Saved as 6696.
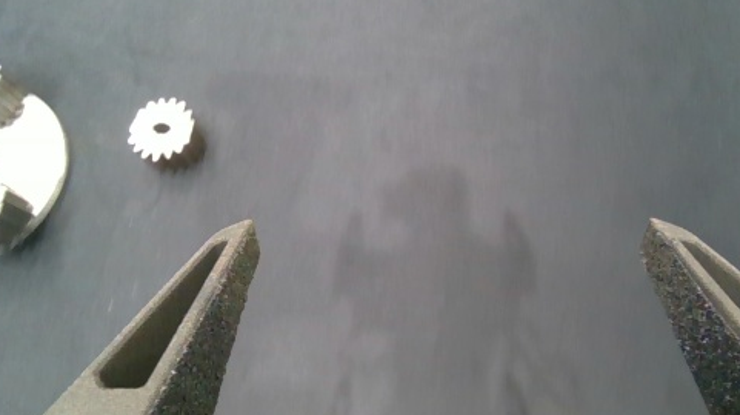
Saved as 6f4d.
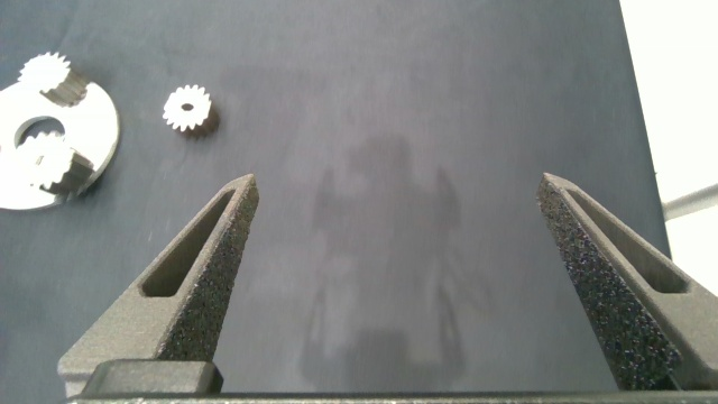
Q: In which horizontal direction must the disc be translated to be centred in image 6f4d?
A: right
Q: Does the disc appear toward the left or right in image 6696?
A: left
